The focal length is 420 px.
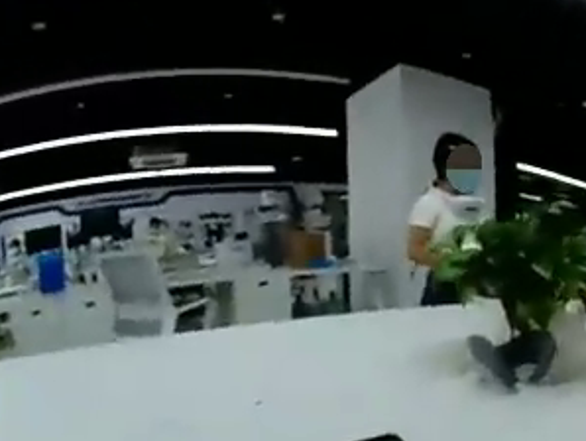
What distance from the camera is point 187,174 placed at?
5.602 m

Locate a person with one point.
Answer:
(443, 221)

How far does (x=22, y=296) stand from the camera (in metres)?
2.377

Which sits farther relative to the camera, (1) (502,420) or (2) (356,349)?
(2) (356,349)

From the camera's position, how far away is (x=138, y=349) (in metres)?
0.956

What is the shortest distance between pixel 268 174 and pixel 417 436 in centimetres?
549.9

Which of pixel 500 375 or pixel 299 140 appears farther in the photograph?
pixel 299 140

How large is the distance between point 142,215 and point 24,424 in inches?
199.72

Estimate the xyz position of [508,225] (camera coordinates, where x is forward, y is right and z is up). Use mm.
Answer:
(728, 408, 12)

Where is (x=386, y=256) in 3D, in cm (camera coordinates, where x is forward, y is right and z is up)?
(337.8, 76.8, -28.8)

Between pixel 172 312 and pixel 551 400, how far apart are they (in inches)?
73.17

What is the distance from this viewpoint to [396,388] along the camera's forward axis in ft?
2.026

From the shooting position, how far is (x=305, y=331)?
3.459 ft

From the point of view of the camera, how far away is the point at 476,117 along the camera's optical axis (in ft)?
11.370

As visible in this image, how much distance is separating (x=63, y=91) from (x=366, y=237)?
10.970 feet

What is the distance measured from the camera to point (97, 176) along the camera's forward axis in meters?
5.298

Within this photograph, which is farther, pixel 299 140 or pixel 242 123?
pixel 299 140

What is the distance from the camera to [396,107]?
10.958 feet
